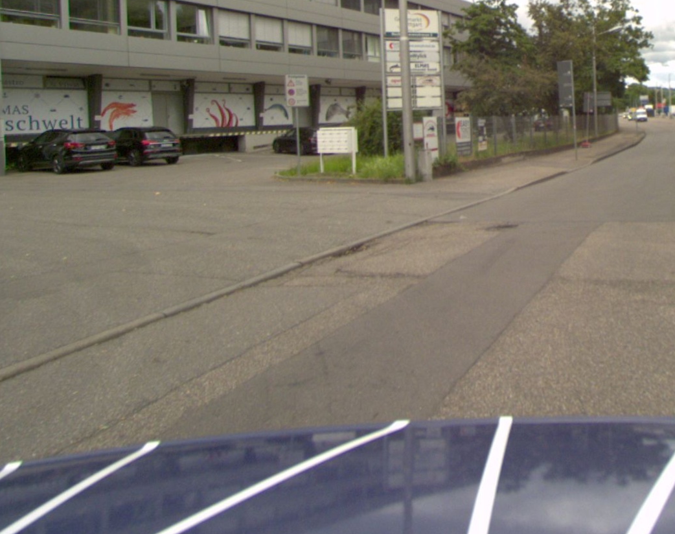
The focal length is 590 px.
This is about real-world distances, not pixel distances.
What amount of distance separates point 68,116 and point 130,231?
21442 millimetres

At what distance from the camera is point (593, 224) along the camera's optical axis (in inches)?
377

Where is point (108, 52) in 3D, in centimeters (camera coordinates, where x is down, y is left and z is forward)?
(-969, 986, 2869)

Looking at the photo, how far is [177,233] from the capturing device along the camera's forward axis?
464 inches

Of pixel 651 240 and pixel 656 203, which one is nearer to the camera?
pixel 651 240

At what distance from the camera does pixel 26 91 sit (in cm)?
2968

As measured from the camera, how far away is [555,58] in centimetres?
3563

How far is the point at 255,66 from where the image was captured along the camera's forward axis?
113ft

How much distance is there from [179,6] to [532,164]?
784 inches

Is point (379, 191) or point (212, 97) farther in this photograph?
point (212, 97)

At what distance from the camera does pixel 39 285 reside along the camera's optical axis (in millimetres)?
8658

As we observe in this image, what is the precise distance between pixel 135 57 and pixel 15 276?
22968 millimetres

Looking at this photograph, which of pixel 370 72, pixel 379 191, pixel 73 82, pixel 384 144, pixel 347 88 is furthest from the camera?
pixel 347 88

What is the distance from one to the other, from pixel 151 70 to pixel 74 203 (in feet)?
52.0

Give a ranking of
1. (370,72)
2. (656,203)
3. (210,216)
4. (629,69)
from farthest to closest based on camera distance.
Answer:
1. (629,69)
2. (370,72)
3. (210,216)
4. (656,203)

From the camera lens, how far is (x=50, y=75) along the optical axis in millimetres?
30063

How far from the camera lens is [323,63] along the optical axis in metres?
38.2

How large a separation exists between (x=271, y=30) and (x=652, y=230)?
102ft

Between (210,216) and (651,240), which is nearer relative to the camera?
(651,240)

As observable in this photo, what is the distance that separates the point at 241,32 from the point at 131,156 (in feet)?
34.8

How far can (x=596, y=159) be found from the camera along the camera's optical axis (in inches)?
1020

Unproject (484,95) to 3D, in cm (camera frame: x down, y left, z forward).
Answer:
(-755, -652, 2551)

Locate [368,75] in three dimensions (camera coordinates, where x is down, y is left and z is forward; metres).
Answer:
(-13.41, -2.07, 41.52)
